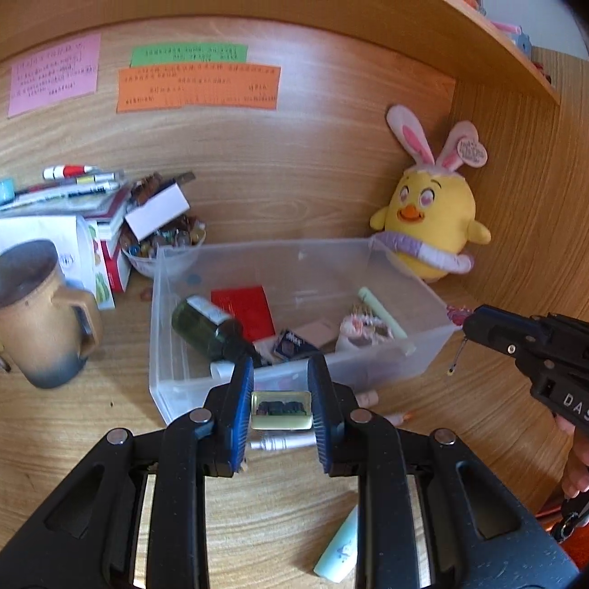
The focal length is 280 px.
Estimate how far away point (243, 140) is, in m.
0.330
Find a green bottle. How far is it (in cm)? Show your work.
Pixel: (207, 328)
Edges: (205, 355), (233, 317)
Span in the image = √((233 − 205)² + (355 − 317)²) = 47 px
Actual span ≈ 3.8 cm
Depth = focal length × actual span ÷ span in the image = 280 × 3.8 ÷ 47 = 22.6 cm
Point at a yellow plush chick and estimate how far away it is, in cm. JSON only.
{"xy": [431, 207], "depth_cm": 33.2}
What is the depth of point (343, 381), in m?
0.204
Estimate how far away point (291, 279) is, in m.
0.325
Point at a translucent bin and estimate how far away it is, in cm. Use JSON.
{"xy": [310, 279], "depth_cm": 33.5}
